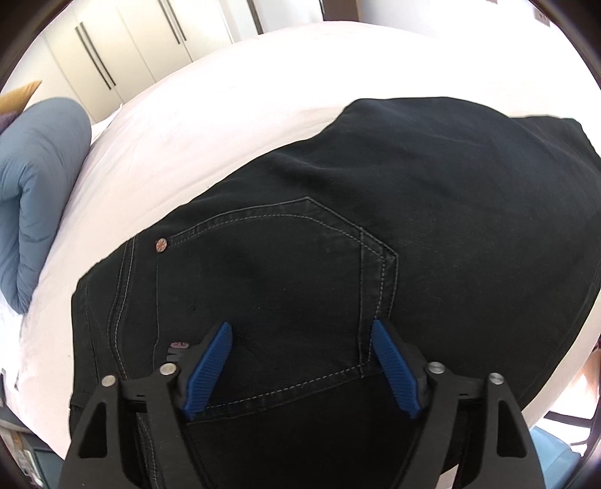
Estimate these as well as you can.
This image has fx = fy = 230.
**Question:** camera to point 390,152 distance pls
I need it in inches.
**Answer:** about 6.0 in

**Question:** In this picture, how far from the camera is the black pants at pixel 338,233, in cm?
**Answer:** about 14.2 cm

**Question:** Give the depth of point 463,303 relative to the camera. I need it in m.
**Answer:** about 0.109 m

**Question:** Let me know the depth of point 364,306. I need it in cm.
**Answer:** about 12.4 cm

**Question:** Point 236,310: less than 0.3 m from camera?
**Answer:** yes

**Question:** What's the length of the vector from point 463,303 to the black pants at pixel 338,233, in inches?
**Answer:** about 3.5 in

